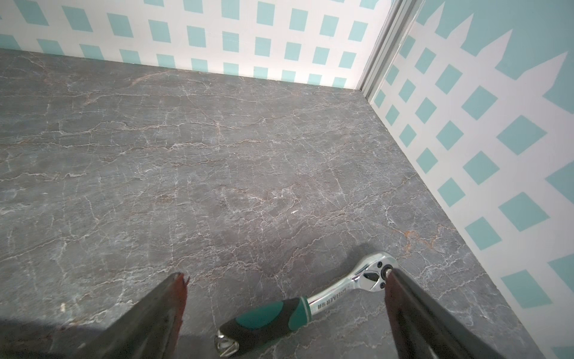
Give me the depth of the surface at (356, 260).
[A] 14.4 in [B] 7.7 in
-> B
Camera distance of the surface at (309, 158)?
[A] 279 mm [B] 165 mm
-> A
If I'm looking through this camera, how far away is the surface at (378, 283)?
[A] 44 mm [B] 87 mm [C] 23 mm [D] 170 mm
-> D
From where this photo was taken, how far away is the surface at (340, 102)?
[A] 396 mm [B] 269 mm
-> A
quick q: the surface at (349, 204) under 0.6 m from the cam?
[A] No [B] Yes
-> B
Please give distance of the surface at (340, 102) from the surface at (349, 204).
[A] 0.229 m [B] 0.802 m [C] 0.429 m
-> A
